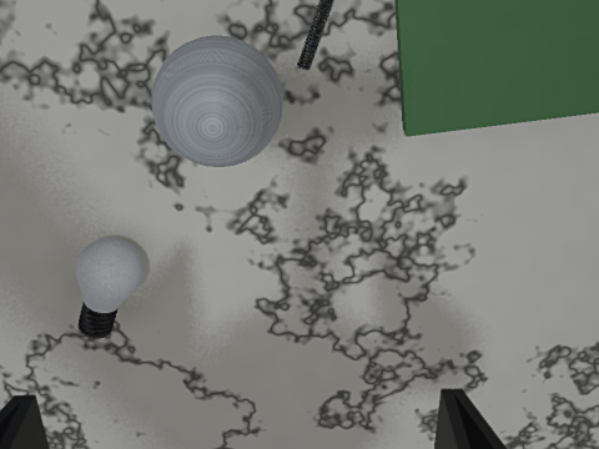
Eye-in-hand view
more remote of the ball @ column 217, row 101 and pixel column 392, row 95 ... pixel column 392, row 95
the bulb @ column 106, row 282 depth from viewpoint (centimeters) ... 27
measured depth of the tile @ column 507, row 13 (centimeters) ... 23
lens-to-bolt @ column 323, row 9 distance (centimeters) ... 23
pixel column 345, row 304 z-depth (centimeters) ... 31
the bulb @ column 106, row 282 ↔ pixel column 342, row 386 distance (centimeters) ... 12
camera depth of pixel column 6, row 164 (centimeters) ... 27
